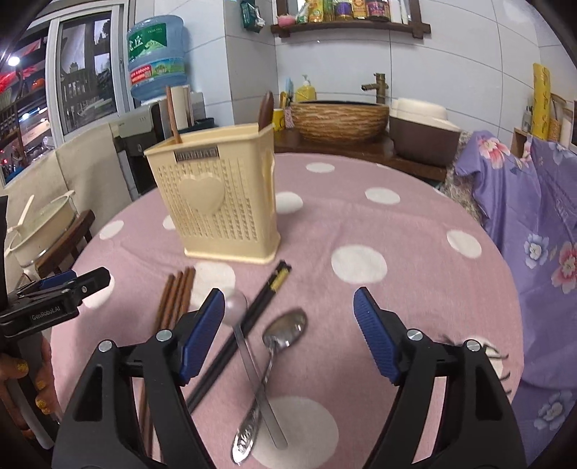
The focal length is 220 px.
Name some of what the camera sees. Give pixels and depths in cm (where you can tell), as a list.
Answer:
- purple flowered cloth (534,224)
- woven basin (339,119): 62.2 cm
- beige slotted utensil holder (224,209): 23.1 cm

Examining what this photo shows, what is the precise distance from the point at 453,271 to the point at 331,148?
0.546 metres

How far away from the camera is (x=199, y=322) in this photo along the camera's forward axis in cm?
8.2

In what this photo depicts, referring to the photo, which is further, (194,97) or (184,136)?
(194,97)

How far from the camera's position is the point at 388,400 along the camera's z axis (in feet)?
0.417

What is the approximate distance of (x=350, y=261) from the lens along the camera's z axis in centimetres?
26.3

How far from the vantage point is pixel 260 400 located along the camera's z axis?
0.447 feet

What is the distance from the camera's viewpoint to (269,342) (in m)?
0.178

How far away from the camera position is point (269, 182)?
23.6 cm

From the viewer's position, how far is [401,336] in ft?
0.237

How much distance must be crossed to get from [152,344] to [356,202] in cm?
36.9

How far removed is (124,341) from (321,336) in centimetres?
21.4

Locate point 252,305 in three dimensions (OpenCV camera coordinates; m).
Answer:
(-0.037, 0.073, 0.215)

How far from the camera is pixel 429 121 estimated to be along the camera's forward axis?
1.471 feet

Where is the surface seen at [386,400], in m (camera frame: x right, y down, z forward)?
(0.078, 0.135, 0.127)

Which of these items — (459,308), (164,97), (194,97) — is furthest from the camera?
(194,97)

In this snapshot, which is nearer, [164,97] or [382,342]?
[382,342]

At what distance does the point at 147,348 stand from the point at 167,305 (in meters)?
0.181
